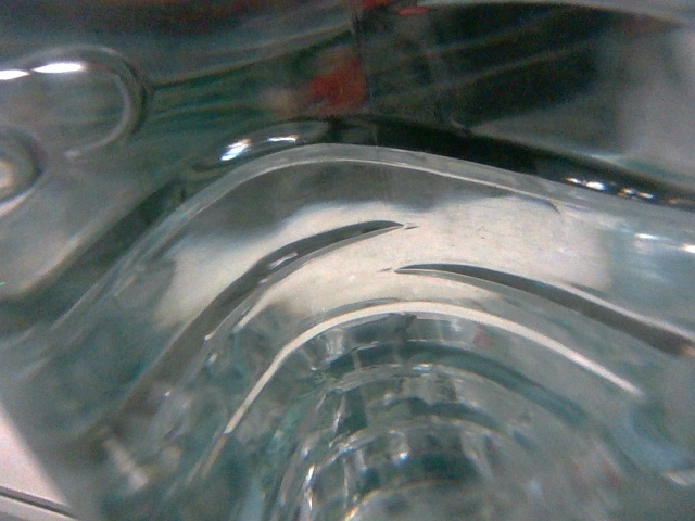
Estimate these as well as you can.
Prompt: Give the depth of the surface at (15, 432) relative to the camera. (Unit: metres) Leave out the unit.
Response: 0.181

